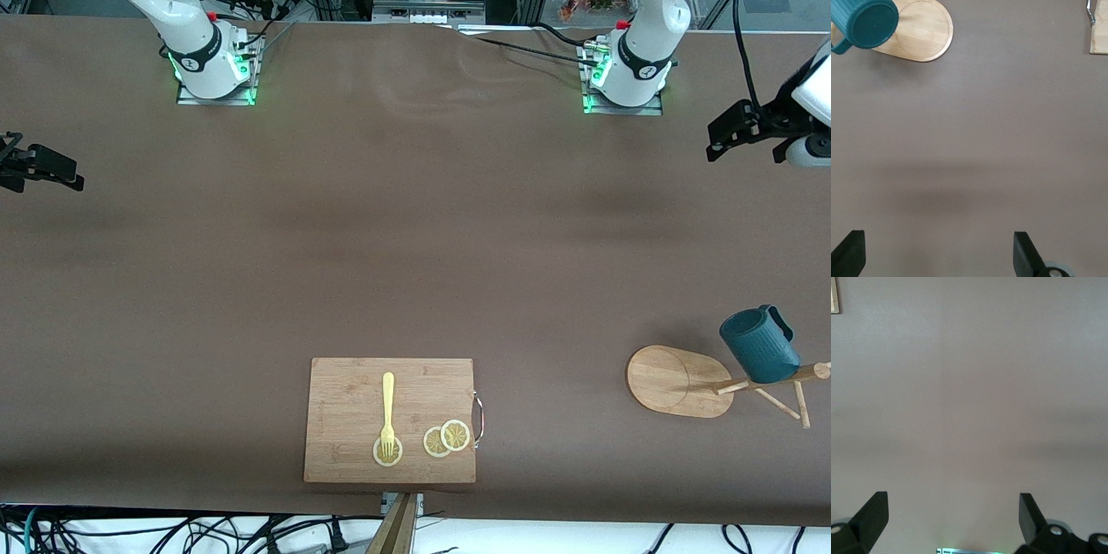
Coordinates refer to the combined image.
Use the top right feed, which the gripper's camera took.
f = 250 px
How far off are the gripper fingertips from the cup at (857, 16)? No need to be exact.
About 27 centimetres
